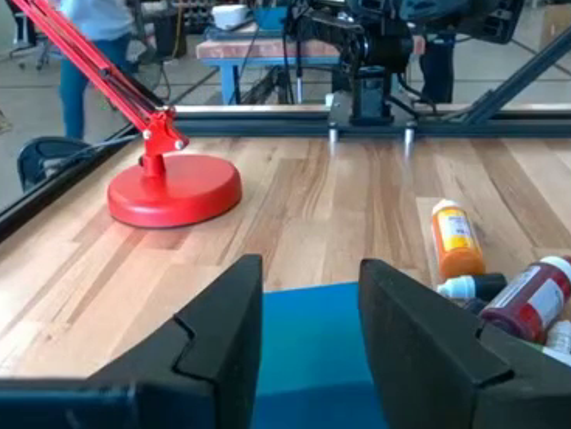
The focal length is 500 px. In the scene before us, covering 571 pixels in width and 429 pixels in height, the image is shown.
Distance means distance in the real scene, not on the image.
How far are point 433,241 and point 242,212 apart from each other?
0.633 feet

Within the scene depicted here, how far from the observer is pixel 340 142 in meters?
0.701

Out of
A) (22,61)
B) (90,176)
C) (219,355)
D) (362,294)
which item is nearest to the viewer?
(219,355)

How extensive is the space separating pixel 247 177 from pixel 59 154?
0.257 metres

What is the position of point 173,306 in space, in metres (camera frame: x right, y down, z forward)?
(-0.086, 0.070, 0.385)

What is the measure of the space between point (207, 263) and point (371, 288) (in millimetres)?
350

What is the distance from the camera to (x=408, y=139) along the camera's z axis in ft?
2.252

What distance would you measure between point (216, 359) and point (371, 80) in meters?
0.675

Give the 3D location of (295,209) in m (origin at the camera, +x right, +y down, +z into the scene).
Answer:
(0.010, -0.006, 0.518)

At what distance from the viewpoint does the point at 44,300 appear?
0.403 metres

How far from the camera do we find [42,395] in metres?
0.035

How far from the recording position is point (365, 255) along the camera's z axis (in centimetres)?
43.3

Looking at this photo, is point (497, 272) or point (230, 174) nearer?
point (497, 272)

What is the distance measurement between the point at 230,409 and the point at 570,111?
794 millimetres

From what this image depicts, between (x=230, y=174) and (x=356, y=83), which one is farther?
(x=356, y=83)

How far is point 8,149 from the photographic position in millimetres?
3319

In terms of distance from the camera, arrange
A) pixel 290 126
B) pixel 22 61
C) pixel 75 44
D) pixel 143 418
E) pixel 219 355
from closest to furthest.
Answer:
1. pixel 143 418
2. pixel 219 355
3. pixel 75 44
4. pixel 290 126
5. pixel 22 61

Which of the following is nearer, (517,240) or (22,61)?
(517,240)

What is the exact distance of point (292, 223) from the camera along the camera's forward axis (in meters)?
0.493

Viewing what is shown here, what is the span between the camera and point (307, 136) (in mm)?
740

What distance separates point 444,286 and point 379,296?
286mm

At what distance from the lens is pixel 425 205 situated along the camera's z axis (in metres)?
0.507

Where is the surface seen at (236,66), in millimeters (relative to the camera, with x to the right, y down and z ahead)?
(-167, -504, 1689)
